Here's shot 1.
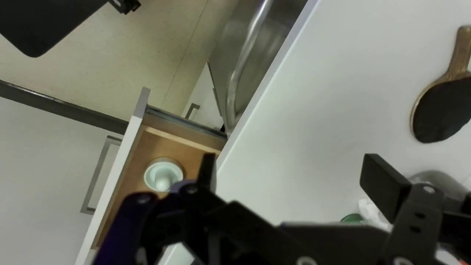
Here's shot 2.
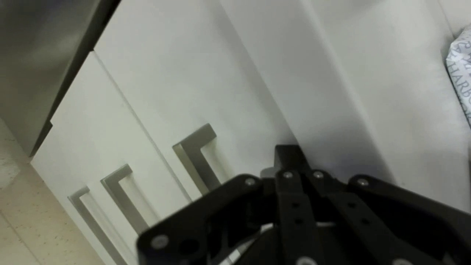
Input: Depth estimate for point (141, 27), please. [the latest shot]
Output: around 205 mm
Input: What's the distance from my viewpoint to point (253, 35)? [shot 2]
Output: around 140 mm
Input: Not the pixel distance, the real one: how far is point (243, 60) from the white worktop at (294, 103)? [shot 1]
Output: around 128 mm
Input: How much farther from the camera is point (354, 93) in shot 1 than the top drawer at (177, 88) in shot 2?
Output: 320 mm
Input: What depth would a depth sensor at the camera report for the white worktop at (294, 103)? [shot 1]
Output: around 520 mm
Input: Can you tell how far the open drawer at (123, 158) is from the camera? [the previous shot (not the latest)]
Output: around 556 mm
